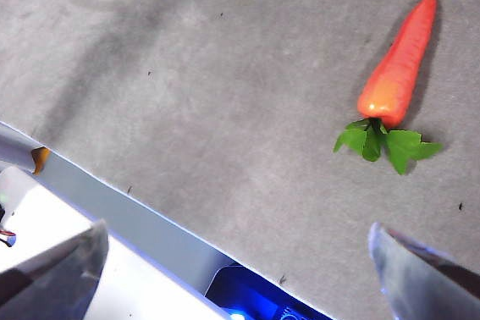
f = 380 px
Looking through the camera, the carrot at 396,69 is about 0.342 metres away.
Lining my fingers up with the carrot at 396,69 takes a sideways move of 0.138 metres to the right.
In image space, the end effector points at the carrot at 396,69 after moving up.
